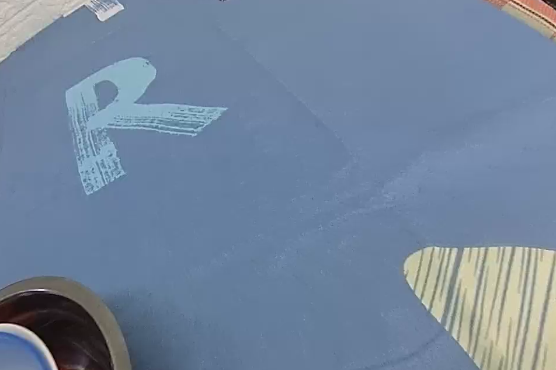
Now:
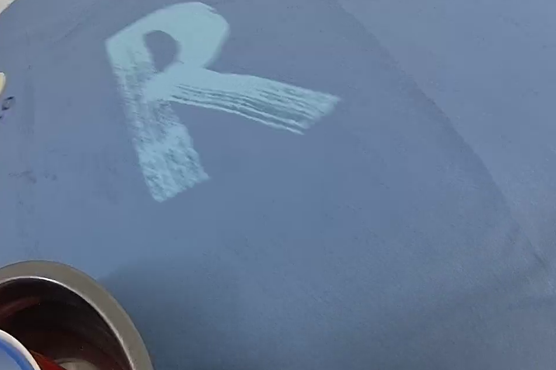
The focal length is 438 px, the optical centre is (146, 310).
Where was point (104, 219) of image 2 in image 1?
[48, 213]
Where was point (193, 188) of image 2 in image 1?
[114, 182]
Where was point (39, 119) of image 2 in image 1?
[7, 152]
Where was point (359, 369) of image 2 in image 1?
[228, 279]
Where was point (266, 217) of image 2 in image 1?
[164, 192]
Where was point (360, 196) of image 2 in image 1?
[234, 167]
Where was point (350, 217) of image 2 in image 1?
[225, 181]
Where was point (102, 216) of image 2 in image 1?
[46, 212]
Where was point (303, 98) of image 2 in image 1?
[202, 112]
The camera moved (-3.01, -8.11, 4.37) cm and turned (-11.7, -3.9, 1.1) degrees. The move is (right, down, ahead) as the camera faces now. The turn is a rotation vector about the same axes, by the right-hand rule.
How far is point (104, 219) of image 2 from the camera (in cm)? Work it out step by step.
In image 1: (48, 213)
Lens distortion: small
With the camera's turn undone = (48, 213) rotated by (11.7, 3.9, -1.1) degrees = (71, 117)
Disparity in y = 117 - 219 = -102 px
Pixels from centre = 117 - 310 = -193 px
Depth = (focal length * move down - pixels from centre * move ahead) / disparity = (438 * (-8.11) - (-193) * 4.37) / (-102) = (-3552.18 - (-843.41)) / (-102) = -2708.77 / (-102) = 26.6 cm
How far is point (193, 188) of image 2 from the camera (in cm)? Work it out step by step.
In image 1: (114, 182)
Lens distortion: small
With the camera's turn undone = (114, 182) rotated by (11.7, 3.9, -1.1) degrees = (139, 78)
Disparity in y = 78 - 188 = -110 px
Pixels from centre = 78 - 310 = -232 px
Depth = (focal length * move down - pixels from centre * move ahead) / disparity = (438 * (-8.11) - (-232) * 4.37) / (-110) = (-3552.18 - (-1013.84)) / (-110) = -2538.34 / (-110) = 23.1 cm
